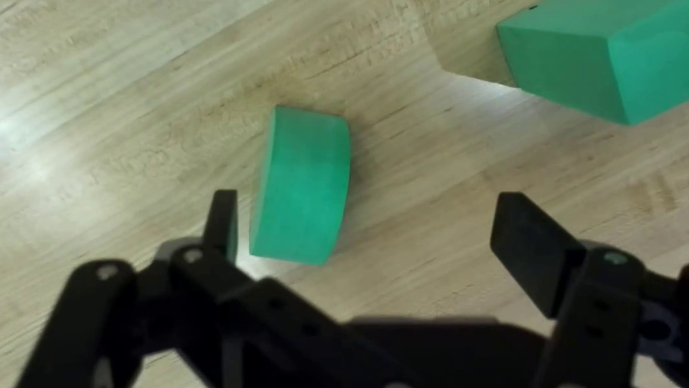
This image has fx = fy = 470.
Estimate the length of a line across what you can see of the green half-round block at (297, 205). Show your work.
Physical size ~ 7.5 cm
Opposite edges: (288, 261), (315, 111)
Apparent size = sqrt((315 - 288)**2 + (261 - 111)**2) = 152 px
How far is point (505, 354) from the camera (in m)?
0.086
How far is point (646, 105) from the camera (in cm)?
17.0
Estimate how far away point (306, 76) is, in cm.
25.5
